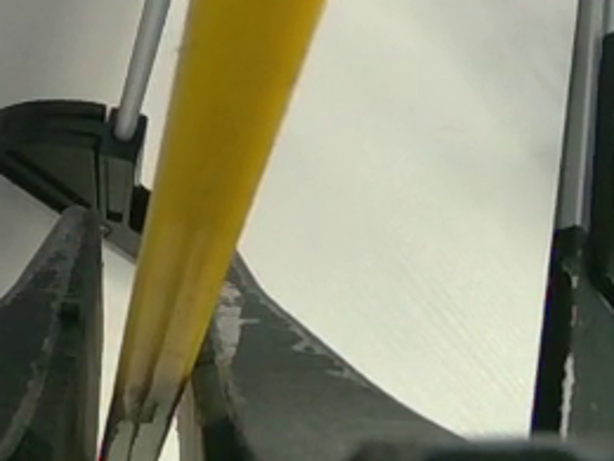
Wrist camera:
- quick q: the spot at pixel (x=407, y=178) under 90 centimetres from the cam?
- yes
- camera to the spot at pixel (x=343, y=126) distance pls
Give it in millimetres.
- Depth: 394 millimetres.
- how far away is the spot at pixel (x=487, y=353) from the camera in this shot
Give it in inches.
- The depth is 16.8 inches.
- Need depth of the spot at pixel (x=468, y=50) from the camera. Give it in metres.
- It's about 0.497 metres away.
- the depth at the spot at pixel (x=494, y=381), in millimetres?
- Close to 423 millimetres.
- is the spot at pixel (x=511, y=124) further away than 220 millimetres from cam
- yes
